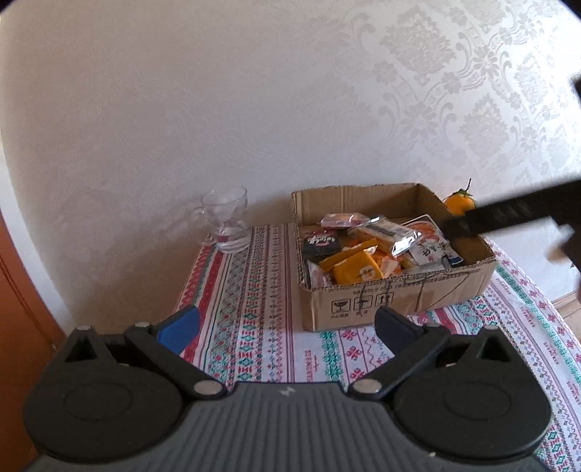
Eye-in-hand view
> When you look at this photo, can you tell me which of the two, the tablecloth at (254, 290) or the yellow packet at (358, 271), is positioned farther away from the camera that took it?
tablecloth
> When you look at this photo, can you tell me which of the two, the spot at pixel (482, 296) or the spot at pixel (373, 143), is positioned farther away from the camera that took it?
spot at pixel (373, 143)
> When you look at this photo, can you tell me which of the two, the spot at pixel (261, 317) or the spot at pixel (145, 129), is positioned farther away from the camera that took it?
spot at pixel (145, 129)
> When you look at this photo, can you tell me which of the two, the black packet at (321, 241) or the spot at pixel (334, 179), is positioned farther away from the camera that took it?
spot at pixel (334, 179)
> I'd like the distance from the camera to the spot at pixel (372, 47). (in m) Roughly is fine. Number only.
0.35
